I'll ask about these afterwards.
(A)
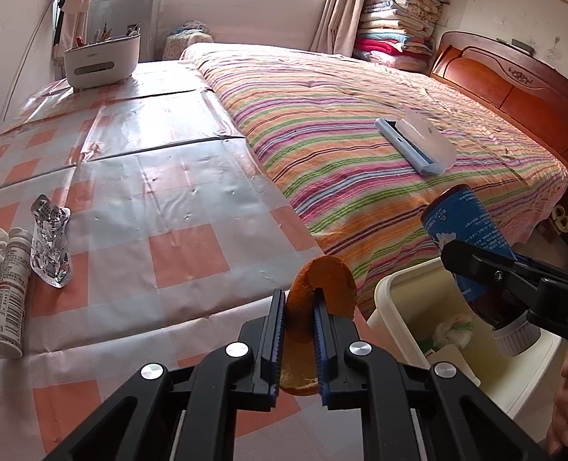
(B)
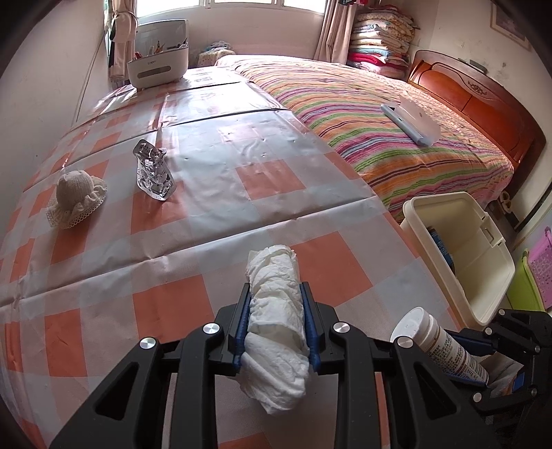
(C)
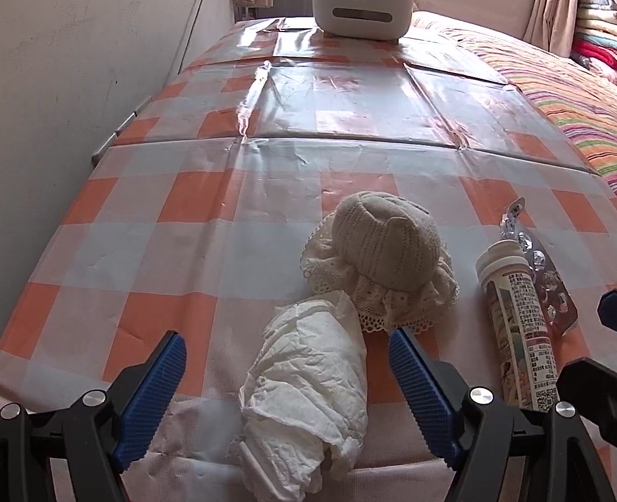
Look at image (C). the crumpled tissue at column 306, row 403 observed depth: 10.0 cm
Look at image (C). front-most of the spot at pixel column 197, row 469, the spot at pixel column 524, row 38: the spot at pixel column 197, row 469
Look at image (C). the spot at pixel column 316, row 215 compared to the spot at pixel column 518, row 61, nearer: the spot at pixel column 316, row 215
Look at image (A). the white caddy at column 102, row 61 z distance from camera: 45.7 cm
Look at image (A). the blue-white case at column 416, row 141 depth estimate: 41.5 cm
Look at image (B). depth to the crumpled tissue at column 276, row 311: 8.6 cm
